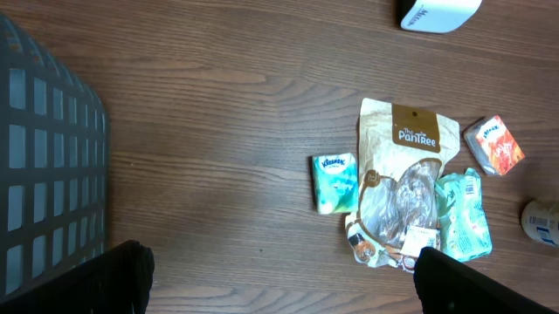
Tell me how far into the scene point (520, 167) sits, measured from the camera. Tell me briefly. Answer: Around 43.6 centimeters.
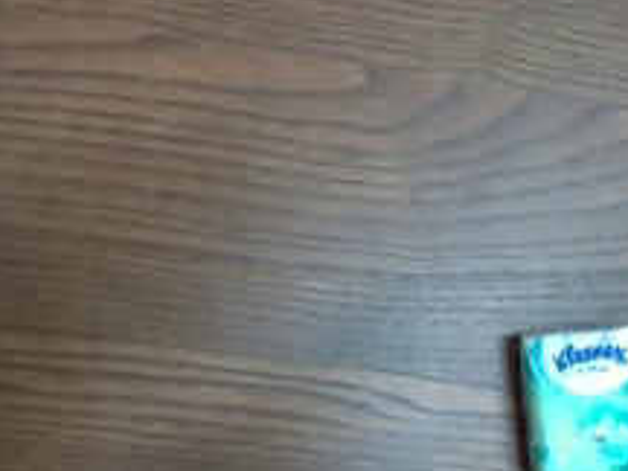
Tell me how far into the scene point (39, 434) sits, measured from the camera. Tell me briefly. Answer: Around 36.7 centimeters.
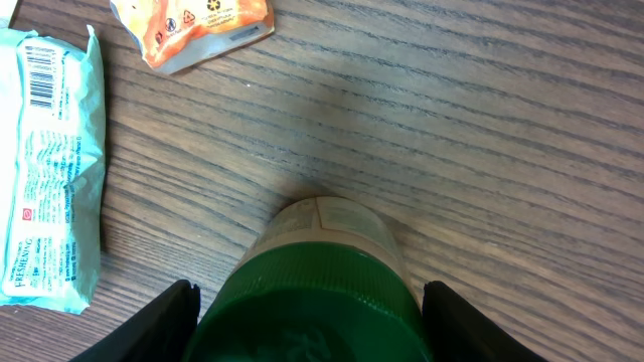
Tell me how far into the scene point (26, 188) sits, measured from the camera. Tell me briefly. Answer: Around 13.7 centimeters.
